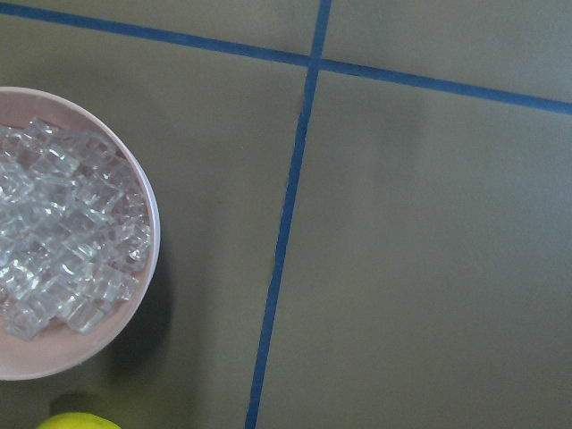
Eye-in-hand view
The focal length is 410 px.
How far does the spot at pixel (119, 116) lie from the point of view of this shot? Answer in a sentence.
The spot at pixel (119, 116) has a depth from the camera of 37.3 centimeters.
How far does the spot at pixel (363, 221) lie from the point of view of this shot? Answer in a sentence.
The spot at pixel (363, 221) has a depth from the camera of 38.1 centimeters.
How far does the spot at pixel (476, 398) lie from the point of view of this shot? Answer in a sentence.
The spot at pixel (476, 398) has a depth from the camera of 39.0 centimeters.
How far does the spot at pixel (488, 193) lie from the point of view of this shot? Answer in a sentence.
The spot at pixel (488, 193) has a depth from the camera of 38.1 centimeters.
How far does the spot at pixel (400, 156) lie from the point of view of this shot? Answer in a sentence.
The spot at pixel (400, 156) has a depth from the camera of 37.8 centimeters.
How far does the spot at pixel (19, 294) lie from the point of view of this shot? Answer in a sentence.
The spot at pixel (19, 294) has a depth from the camera of 32.2 centimeters.
